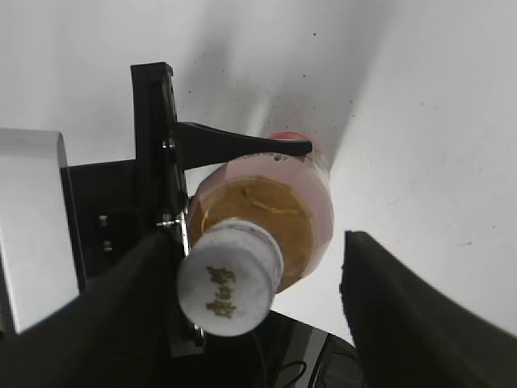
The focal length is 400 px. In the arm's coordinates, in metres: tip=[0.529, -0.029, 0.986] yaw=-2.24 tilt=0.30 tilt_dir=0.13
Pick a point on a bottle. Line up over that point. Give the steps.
Bottle: at (266, 210)
Where the gripper would land: (256, 262)
Offset right in the picture: about 0.000 m
Offset up in the picture: about 0.010 m
Picture right, in the arm's axes = (cos(yaw), sin(yaw)) = (cos(-2.24), sin(-2.24)) = (-0.620, -0.784)
Picture up, in the arm's axes = (-sin(yaw), cos(yaw)) = (0.784, -0.620)
Move = offset right * picture right + offset up * picture up = 0.000 * (-0.620, -0.784) + 0.010 * (0.784, -0.620) = (0.008, -0.006) m
Target = tip + move = (0.529, -0.029) + (0.008, -0.006) = (0.537, -0.035) m
Length of the move = sqrt(0.008^2 + (-0.006)^2) = 0.010 m
Already lined up (within 0.02 m)? 0.010 < 0.02, so yes
